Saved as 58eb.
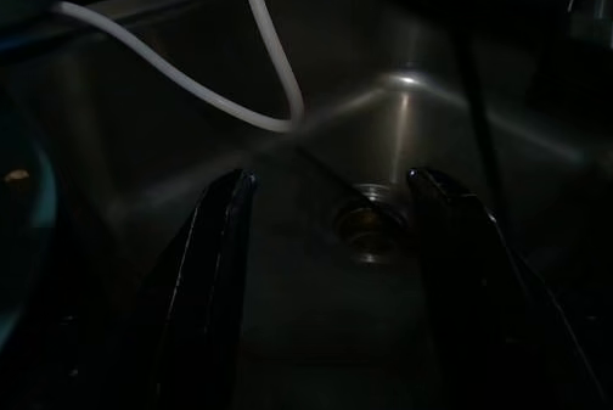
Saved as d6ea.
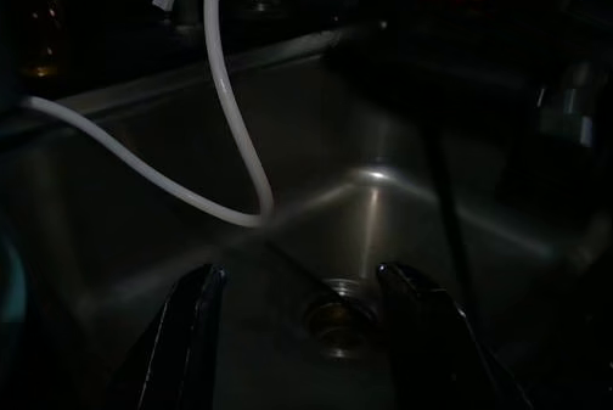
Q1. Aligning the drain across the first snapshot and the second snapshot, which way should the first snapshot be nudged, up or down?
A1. Down

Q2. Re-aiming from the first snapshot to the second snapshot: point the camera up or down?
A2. Up

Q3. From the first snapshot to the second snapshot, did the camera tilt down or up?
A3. Up

